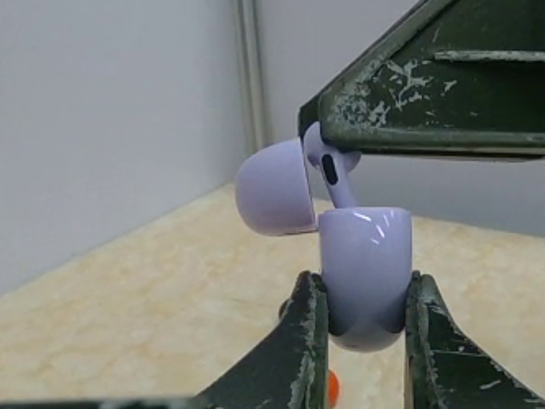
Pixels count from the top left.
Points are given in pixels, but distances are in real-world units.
The distance of the spot at (156, 38) from the spot at (46, 27) is about 0.156 meters.
The spot at (112, 258) lies at a distance from the spot at (104, 86) of about 0.205 meters.
The photo places the spot at (119, 55) at a depth of 0.807 meters.
The spot at (46, 27) has a depth from the camera of 0.726 meters.
The estimated depth of the spot at (156, 38) from the camera is 0.849 meters.
Relative to the camera, the spot at (527, 183) sits at a depth of 0.790 meters.
